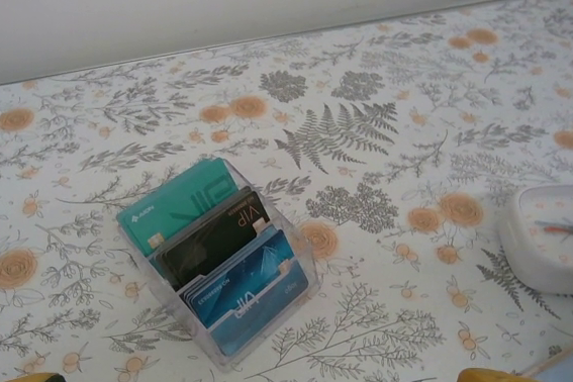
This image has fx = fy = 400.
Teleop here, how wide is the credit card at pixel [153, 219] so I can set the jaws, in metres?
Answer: 0.033m
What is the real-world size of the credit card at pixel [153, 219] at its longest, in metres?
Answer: 0.093m
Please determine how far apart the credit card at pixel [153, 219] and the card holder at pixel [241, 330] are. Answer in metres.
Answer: 0.103m
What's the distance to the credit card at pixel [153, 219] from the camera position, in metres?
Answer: 0.289m
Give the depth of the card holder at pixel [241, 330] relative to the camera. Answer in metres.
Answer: 0.289m
